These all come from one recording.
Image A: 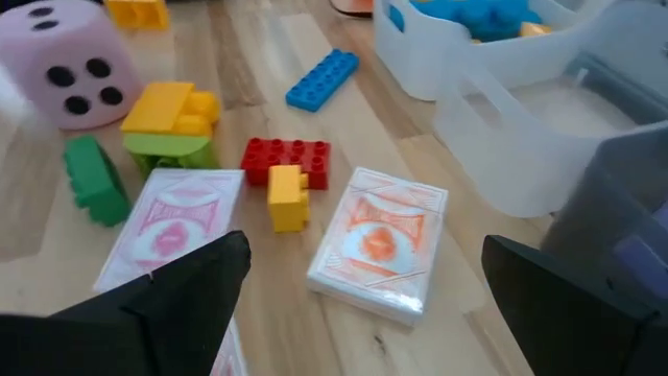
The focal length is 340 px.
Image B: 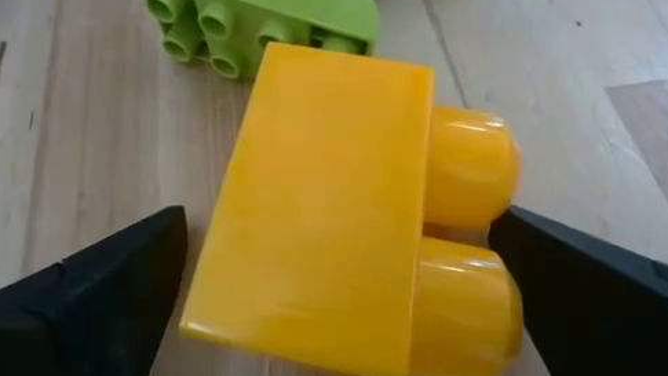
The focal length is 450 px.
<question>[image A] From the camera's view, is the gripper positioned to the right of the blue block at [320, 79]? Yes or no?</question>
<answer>Yes.</answer>
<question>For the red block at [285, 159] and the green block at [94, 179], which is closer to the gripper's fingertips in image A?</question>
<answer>The red block.</answer>
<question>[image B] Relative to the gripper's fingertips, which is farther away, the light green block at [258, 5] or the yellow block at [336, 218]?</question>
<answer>The light green block.</answer>
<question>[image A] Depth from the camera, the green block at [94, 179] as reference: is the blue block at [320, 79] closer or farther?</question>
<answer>Farther.</answer>
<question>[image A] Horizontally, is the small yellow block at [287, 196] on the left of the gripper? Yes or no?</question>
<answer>Yes.</answer>
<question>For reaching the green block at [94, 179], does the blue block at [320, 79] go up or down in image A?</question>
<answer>Down.</answer>
